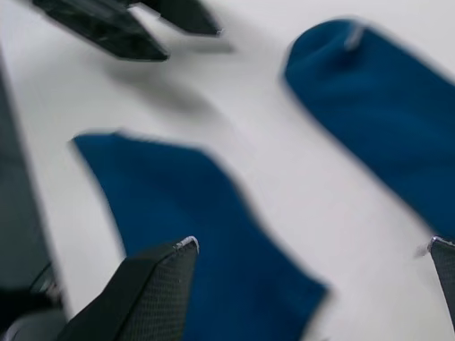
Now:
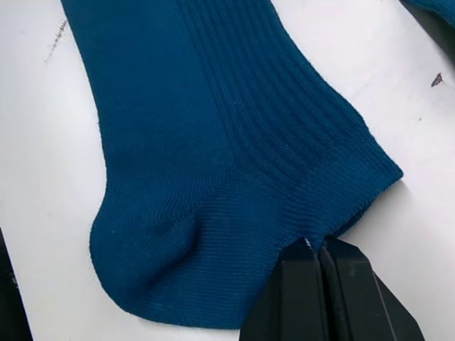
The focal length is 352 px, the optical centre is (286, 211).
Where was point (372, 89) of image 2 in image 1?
[367, 263]
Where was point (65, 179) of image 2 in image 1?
out of view
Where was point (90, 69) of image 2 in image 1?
hidden
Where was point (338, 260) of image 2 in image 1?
on the gripper
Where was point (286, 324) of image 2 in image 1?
on the gripper
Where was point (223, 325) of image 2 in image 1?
on the gripper
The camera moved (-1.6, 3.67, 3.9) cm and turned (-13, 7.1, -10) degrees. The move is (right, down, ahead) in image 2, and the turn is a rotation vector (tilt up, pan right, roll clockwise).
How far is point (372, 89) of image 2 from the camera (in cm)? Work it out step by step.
Match in image 1: (367, 263)
Lens distortion: small
Without the rotation = (367, 263) rotated by (13, -7.1, 10) degrees = (319, 192)
Shift in y = 192 − 89 = 103 px
Pixels from centre = 192 − 211 = -19 px
Depth = (focal length × move down − pixels from centre × move ahead) ÷ shift = (352 × 3.67 − (-19) × 3.9) ÷ 103 = (1291.84 − (-74.1)) ÷ 103 = 1365.94 ÷ 103 = 13.3 cm
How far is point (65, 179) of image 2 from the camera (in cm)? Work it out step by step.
Match in image 1: out of view, so can't triangulate
Depth by eye ≈ 12.7 cm
